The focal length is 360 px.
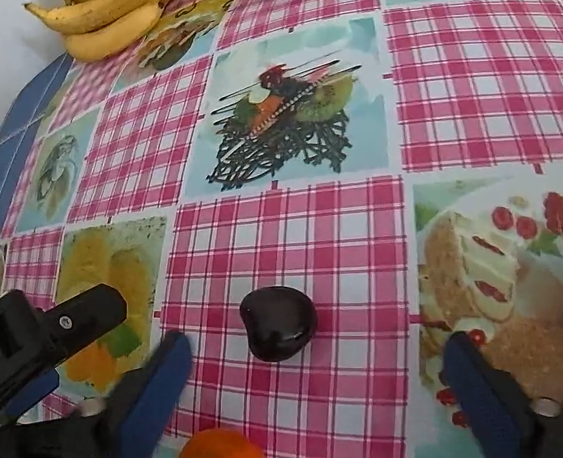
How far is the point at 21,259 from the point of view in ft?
0.894

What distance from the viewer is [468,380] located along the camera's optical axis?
79 millimetres

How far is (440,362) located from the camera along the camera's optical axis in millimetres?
116

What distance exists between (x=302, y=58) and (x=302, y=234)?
0.117 metres

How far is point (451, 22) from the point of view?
0.168 meters

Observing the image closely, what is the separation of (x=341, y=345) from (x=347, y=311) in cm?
1.4

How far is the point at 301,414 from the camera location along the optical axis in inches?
5.11

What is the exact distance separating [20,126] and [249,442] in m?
0.570

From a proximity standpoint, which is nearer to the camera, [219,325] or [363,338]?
[363,338]

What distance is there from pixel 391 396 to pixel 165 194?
0.543ft

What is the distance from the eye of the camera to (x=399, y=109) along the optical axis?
6.38 inches

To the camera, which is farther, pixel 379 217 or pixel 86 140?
pixel 86 140

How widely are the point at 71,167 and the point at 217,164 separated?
0.587 ft

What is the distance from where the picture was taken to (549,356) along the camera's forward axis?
0.098m

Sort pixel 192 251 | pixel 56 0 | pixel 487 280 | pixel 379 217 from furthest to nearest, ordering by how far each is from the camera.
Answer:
pixel 56 0 → pixel 192 251 → pixel 379 217 → pixel 487 280

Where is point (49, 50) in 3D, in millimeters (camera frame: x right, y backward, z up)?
(-419, -470, 315)

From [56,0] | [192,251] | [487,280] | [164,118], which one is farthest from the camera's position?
[56,0]

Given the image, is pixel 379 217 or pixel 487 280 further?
pixel 379 217

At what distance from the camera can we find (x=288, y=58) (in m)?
0.207

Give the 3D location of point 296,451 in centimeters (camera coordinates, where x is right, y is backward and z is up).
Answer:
(0.4, -12.4, -9.1)

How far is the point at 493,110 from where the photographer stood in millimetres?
140

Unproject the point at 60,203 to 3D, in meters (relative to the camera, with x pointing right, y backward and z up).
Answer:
(-0.194, -0.267, 0.023)

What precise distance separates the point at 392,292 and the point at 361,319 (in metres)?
0.016
